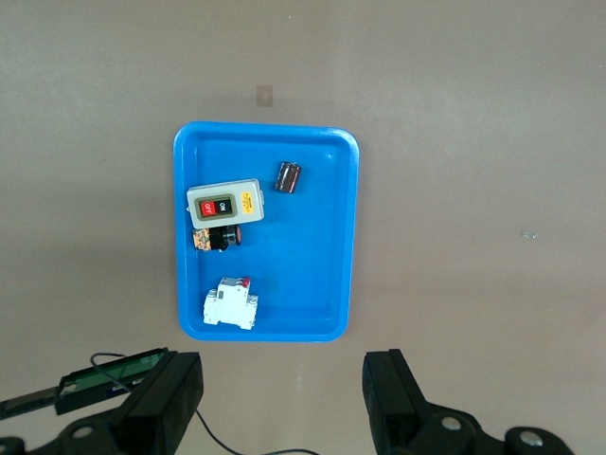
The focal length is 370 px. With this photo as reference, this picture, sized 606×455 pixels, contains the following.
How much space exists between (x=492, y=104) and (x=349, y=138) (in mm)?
228

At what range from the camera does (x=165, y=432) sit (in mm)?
122

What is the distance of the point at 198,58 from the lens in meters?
0.515

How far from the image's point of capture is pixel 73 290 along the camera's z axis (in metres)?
0.579

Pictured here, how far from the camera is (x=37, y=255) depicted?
564mm

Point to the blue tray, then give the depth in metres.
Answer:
(322,246), 0.584 metres

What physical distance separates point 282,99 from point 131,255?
0.334 meters

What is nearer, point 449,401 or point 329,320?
point 329,320

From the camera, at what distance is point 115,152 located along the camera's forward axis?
537 millimetres

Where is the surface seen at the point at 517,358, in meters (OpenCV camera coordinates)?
(0.377, 0.227, 0.649)

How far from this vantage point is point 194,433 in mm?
649

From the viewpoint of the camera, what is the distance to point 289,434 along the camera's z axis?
2.162ft

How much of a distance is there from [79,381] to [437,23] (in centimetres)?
64.1

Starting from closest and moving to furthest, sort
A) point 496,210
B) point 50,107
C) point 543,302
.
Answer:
point 50,107 < point 496,210 < point 543,302

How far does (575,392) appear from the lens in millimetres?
671

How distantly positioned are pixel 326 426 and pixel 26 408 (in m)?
0.460

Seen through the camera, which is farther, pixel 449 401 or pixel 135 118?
pixel 449 401

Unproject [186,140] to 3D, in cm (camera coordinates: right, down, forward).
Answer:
(-16.7, -12.7, 51.1)
